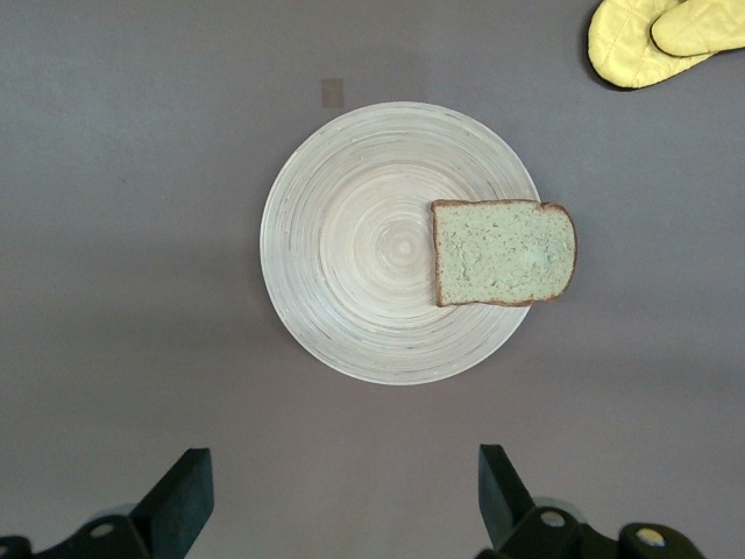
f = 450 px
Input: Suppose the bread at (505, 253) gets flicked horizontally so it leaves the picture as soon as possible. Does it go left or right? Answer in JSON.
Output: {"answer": "right"}
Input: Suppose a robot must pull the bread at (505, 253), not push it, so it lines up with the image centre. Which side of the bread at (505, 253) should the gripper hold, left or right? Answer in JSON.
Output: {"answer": "left"}
